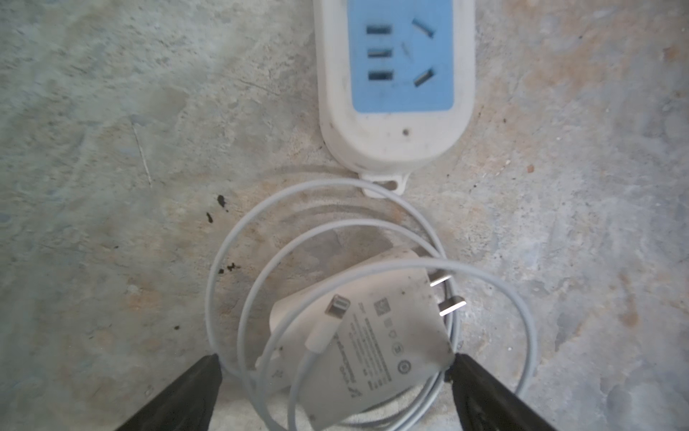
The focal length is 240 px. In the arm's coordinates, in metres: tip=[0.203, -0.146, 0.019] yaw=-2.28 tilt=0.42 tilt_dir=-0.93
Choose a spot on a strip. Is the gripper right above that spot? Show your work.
Strip: at (395, 142)
Where the gripper would land: (331, 368)
Offset right in the picture: about 0.021 m
Offset up in the picture: about 0.077 m
Picture right, in the arm's axes = (cos(yaw), sin(yaw)) = (cos(-2.28), sin(-2.28)) = (-0.651, -0.759)
Picture up, in the arm's axes = (-sin(yaw), cos(yaw)) = (0.759, -0.651)
Move = offset right * picture right + offset up * picture up = 0.021 * (-0.651, -0.759) + 0.077 * (0.759, -0.651) = (0.045, -0.066) m
Goal = tip + move = (0.203, -0.146) + (0.045, -0.066) = (0.248, -0.212) m
Length of the move = sqrt(0.045^2 + (-0.066)^2) = 0.080 m
Lined up (within 0.02 m)? 0.080 >= 0.02, so no
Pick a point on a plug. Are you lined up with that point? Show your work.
Plug: at (373, 336)
Where the gripper would land: (331, 368)
Offset right in the picture: about 0.014 m
Offset up in the picture: about 0.016 m
Picture right, in the arm's axes = (cos(yaw), sin(yaw)) = (cos(-2.28), sin(-2.28)) = (-0.651, -0.759)
Picture up, in the arm's axes = (-sin(yaw), cos(yaw)) = (0.759, -0.651)
Move = offset right * picture right + offset up * picture up = 0.014 * (-0.651, -0.759) + 0.016 * (0.759, -0.651) = (0.003, -0.021) m
Goal = tip + move = (0.203, -0.146) + (0.003, -0.021) = (0.206, -0.167) m
Length of the move = sqrt(0.003^2 + (-0.021)^2) = 0.021 m
Lined up (within 0.02 m)? 0.021 >= 0.02, so no
